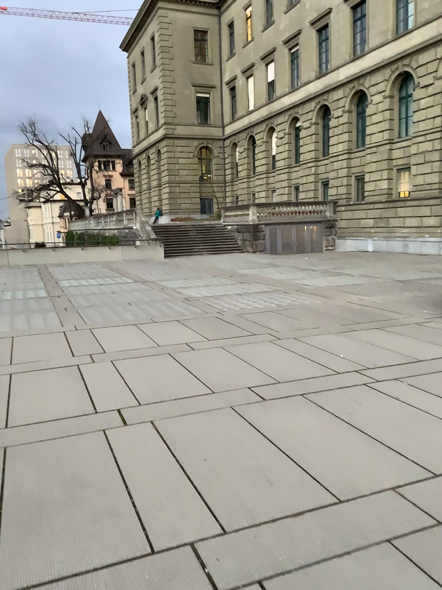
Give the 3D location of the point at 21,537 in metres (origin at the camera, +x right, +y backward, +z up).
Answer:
(-1.07, -2.62, -1.33)

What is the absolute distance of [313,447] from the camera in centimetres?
362

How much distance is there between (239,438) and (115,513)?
1248 mm

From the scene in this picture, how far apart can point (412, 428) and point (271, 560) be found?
79.0 inches

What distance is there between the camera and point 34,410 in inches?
175

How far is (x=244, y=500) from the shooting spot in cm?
293

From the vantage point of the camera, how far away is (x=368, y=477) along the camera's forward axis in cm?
318

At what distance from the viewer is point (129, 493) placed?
3.04 m

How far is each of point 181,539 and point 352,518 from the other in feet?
3.12

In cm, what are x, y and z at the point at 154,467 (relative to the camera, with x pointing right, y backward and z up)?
(-45, -337, -123)

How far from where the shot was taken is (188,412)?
433 cm

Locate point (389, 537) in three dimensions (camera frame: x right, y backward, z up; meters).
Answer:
(0.89, -2.56, -1.30)

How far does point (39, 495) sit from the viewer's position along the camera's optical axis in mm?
3029

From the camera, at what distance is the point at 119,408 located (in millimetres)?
4465

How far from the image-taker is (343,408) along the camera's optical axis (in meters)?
4.35
